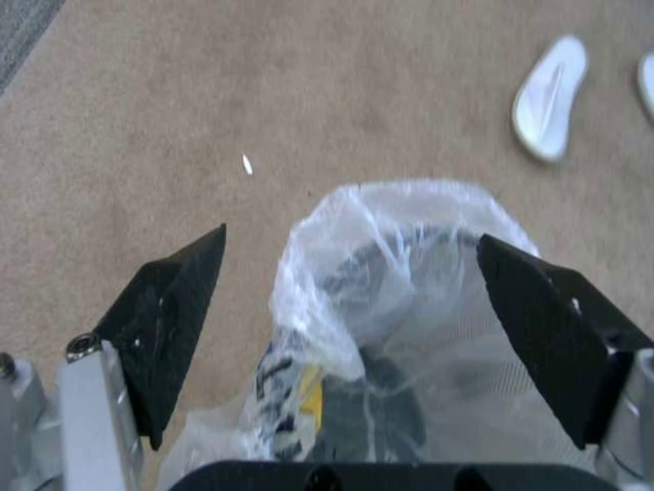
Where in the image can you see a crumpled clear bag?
(381, 273)

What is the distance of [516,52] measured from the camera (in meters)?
0.681

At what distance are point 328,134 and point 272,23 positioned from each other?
0.671 feet

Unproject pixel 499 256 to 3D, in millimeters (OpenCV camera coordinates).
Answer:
(60, 2, 115)

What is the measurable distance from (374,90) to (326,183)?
0.572 feet

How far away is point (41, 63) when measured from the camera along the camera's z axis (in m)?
0.521

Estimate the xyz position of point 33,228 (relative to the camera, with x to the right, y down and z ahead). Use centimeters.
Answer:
(-40.2, -1.9, 44.5)

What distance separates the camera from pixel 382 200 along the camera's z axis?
9.13 inches

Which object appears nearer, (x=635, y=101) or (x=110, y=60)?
(x=110, y=60)

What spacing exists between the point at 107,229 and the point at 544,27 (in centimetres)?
89.5

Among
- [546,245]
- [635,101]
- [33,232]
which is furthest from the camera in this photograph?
[635,101]

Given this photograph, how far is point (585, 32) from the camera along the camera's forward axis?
2.397ft

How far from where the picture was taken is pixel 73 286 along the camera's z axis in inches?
16.95

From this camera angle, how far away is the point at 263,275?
19.09 inches

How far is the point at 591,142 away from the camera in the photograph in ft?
2.120

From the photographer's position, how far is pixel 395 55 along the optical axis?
0.632m

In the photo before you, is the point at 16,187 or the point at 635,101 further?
the point at 635,101

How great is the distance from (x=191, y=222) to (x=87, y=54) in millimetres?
290
